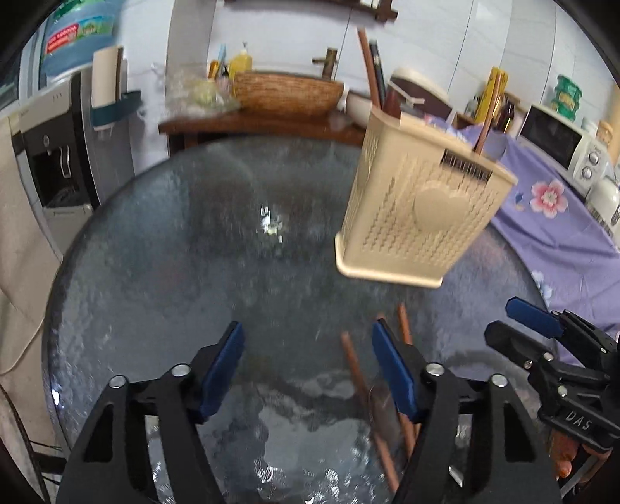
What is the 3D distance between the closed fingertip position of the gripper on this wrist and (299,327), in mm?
69

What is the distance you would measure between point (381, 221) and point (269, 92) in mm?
614

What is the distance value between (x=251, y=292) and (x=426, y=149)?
18.6 cm

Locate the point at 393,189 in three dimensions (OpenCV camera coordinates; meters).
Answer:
(0.064, -0.055, 0.167)

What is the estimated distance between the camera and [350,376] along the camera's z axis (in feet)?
0.563

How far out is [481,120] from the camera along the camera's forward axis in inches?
31.46

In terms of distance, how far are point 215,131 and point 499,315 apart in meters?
0.795

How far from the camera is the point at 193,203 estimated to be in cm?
28.5

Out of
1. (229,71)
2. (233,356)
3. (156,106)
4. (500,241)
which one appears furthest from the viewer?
(229,71)

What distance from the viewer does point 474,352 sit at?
20.0 cm

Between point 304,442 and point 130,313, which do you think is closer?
point 304,442

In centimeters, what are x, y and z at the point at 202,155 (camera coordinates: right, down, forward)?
(-20.4, -20.2, 39.1)

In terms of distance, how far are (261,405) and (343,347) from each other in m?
0.083

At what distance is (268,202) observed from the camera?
31.2 centimetres

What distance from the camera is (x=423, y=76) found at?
677mm

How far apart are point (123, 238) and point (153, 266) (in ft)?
0.241

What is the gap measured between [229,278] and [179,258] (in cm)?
6.2

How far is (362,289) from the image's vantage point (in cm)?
23.6

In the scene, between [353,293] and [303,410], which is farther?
[353,293]

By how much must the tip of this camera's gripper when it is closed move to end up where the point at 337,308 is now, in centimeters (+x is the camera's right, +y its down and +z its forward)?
(2.6, 0.9, 8.4)

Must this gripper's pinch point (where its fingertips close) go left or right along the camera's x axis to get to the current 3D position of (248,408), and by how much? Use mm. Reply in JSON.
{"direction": "left", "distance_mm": 43}

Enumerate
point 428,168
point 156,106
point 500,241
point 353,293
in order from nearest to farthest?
1. point 428,168
2. point 353,293
3. point 500,241
4. point 156,106

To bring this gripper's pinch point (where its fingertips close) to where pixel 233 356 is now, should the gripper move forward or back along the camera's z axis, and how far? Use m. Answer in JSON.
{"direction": "back", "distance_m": 0.036}

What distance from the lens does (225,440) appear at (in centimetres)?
12.1

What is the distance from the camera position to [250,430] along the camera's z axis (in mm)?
131

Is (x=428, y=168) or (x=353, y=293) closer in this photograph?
(x=428, y=168)

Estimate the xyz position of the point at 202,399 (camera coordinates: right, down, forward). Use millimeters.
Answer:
(-34, 44, 61)
